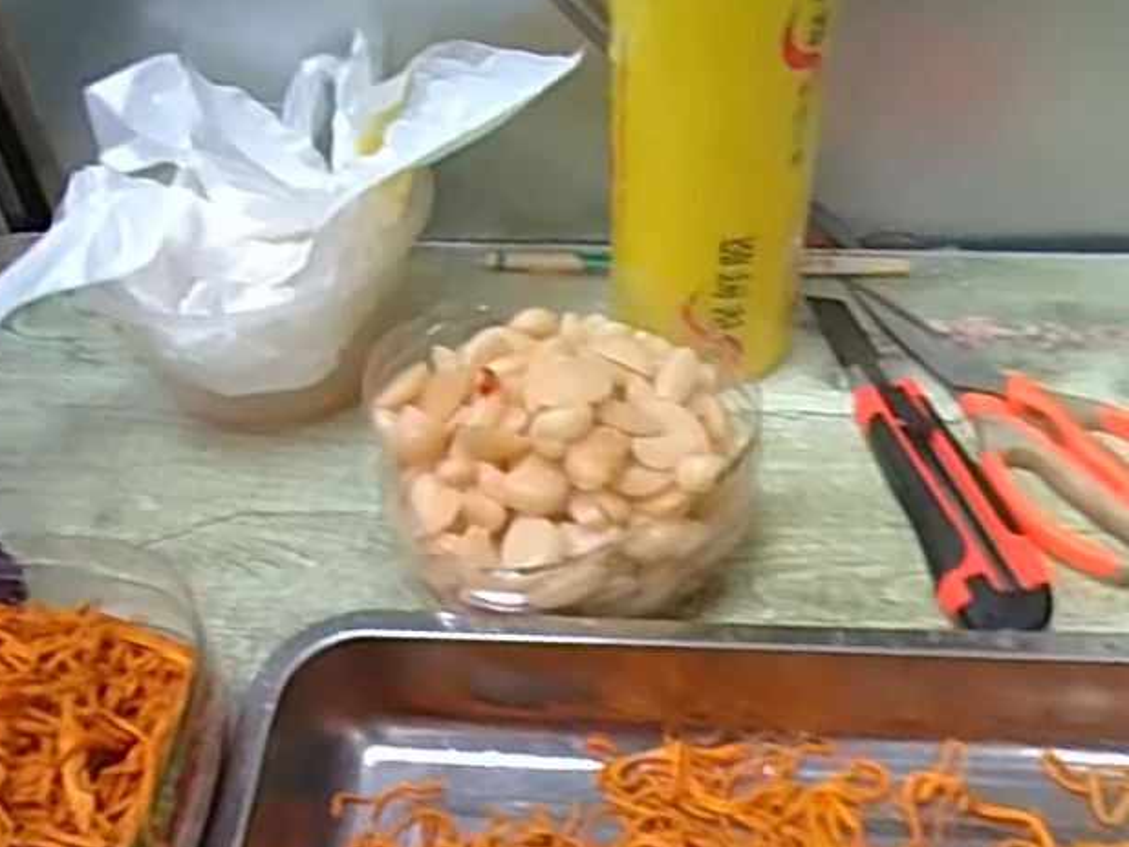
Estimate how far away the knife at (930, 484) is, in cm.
50.8
